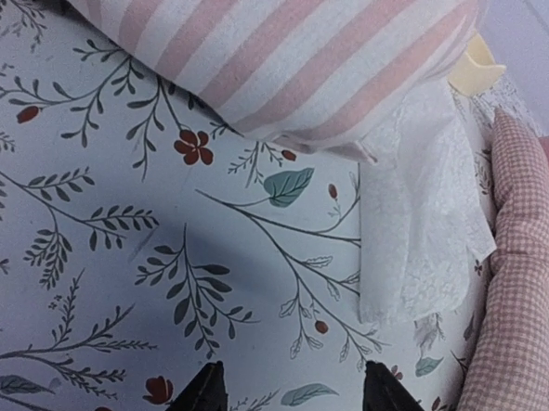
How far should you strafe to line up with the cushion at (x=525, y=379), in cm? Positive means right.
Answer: +15.5
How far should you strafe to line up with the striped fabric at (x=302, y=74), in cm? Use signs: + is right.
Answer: +0.2
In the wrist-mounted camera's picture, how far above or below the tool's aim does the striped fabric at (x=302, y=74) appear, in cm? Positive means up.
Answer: +8.8
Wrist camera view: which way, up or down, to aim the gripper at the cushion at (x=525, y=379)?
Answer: down
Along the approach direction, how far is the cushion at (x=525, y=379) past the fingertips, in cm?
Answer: 3.1
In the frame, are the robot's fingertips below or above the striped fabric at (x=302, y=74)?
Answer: below
